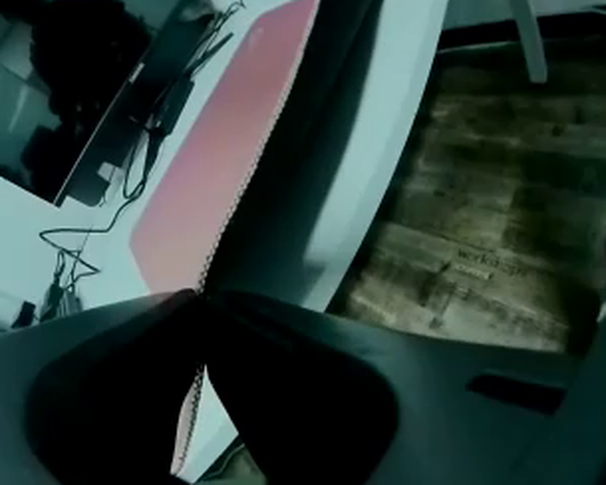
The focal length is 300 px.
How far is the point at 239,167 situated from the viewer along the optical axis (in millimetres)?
304

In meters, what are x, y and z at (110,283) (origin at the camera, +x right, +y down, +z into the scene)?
(-0.284, 0.079, 0.408)

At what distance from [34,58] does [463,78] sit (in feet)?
4.298

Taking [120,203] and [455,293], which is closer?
[120,203]

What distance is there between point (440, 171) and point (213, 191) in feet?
2.918

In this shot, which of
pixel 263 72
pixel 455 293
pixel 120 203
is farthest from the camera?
pixel 455 293

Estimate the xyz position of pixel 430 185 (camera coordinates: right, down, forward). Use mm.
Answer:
(421, -166, 1013)

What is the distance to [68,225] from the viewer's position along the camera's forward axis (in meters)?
0.635

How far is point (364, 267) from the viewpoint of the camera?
1.068 metres

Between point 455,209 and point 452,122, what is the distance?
1.032ft

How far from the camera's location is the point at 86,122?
41.1 cm

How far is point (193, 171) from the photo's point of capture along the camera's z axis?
363mm

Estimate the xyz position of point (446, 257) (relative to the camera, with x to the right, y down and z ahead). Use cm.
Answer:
(41.6, 5.6, 92.6)

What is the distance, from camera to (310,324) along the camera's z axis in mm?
85

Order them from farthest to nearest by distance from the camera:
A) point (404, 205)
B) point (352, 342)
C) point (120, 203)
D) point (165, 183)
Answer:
point (404, 205) → point (120, 203) → point (165, 183) → point (352, 342)

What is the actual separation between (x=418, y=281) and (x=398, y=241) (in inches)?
5.59

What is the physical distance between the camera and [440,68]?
108.7cm

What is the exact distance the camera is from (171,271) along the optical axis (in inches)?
12.19

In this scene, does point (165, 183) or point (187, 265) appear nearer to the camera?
point (187, 265)

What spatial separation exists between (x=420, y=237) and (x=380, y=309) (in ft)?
0.803

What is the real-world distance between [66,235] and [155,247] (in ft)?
1.634

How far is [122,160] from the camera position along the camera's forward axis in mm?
566

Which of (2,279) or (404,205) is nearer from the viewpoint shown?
(2,279)
